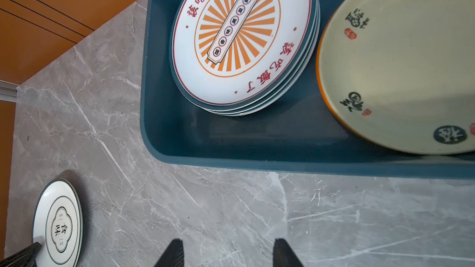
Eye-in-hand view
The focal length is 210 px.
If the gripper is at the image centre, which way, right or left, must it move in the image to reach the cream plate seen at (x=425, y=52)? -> Right.
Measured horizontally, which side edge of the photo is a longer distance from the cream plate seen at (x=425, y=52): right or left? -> Left.
